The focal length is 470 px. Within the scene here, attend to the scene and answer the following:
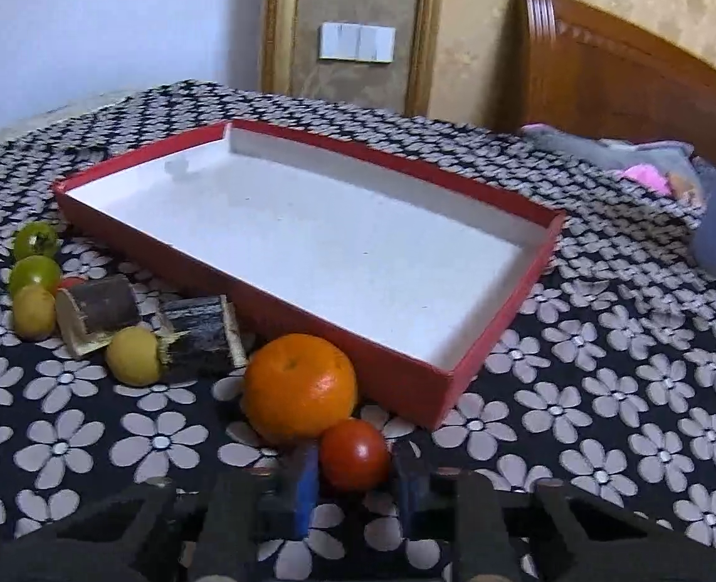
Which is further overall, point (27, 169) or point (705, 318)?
point (27, 169)

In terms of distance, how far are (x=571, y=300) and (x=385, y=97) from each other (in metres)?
0.957

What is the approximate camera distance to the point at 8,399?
0.530 feet

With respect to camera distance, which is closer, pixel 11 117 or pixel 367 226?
pixel 367 226

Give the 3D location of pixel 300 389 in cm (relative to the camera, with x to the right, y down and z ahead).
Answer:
(-2.0, 3.4, 16.0)

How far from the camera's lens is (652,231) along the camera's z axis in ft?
1.338

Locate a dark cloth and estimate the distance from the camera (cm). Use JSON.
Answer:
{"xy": [641, 409], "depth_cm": 19.6}

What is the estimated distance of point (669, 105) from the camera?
3.954 ft

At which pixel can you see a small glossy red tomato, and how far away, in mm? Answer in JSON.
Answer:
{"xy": [355, 455], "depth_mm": 134}

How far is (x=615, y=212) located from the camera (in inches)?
17.07

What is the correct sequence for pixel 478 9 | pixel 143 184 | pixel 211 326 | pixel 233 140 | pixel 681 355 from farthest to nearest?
1. pixel 478 9
2. pixel 233 140
3. pixel 143 184
4. pixel 681 355
5. pixel 211 326

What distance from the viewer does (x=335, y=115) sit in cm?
62.9

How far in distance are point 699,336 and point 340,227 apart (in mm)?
253

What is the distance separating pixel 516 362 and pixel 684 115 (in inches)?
62.50

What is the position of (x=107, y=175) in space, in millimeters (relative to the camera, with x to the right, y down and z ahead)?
(-203, -99, 337)

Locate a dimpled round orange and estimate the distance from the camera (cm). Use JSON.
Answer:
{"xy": [300, 387], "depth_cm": 16.0}

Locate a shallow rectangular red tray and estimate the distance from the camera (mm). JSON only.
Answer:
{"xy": [348, 244], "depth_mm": 297}

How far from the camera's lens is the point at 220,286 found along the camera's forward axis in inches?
8.33

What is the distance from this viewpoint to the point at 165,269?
0.773ft

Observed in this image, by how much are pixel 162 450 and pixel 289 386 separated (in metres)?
0.053

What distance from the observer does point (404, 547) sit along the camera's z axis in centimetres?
13.1
